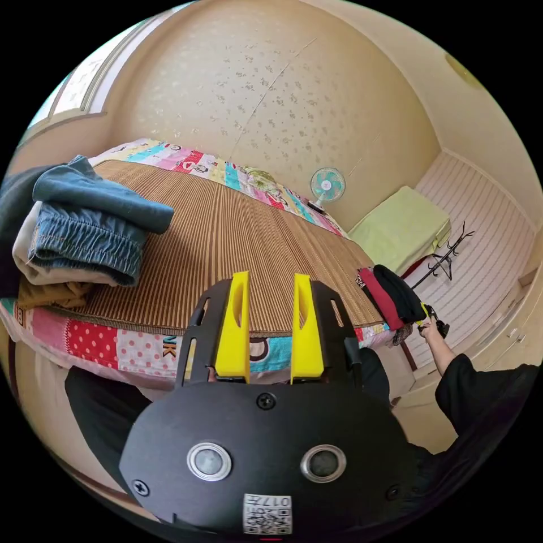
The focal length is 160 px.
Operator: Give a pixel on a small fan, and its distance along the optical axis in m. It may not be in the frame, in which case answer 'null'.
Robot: x=326, y=186, 1.50m
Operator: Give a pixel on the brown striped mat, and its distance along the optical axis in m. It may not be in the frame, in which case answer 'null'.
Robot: x=226, y=242, 0.50m
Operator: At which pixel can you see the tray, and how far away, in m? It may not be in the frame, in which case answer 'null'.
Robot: null
